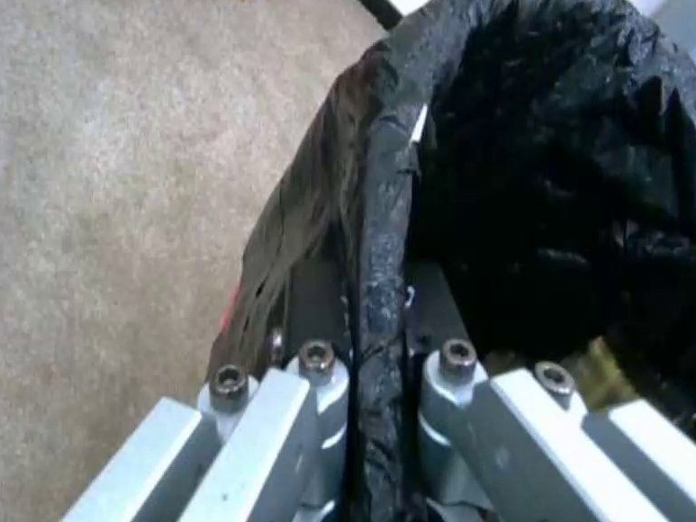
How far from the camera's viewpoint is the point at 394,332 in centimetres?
8.7

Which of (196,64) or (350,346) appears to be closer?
(350,346)

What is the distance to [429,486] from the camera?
0.09 meters

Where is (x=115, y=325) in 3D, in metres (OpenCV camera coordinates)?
(-0.232, 0.048, 0.425)

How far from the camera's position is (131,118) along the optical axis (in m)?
0.52

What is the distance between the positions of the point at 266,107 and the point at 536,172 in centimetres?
56.8

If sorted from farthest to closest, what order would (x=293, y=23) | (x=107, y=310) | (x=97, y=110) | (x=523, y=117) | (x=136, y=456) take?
(x=293, y=23) → (x=97, y=110) → (x=107, y=310) → (x=523, y=117) → (x=136, y=456)

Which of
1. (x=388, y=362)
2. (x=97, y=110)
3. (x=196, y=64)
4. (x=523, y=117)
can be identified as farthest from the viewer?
(x=196, y=64)

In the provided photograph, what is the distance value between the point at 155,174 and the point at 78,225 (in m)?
0.11

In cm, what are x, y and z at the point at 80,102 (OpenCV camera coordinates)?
(-30.8, -13.8, 48.4)

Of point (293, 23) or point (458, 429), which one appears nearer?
point (458, 429)

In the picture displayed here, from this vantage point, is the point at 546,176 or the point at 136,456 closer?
the point at 136,456

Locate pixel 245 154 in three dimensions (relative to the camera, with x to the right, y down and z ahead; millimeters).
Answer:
(-150, -117, 633)

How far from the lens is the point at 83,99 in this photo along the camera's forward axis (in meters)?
0.49

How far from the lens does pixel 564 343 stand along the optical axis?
237mm

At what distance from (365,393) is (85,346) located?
1.332 ft

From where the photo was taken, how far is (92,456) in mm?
374

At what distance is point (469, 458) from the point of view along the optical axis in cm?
7.8

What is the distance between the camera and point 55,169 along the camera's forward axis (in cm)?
43.8

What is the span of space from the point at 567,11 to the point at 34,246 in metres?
0.45

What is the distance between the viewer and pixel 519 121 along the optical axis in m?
0.18

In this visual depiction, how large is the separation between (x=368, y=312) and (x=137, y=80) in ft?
1.87

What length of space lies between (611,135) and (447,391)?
15.3 centimetres
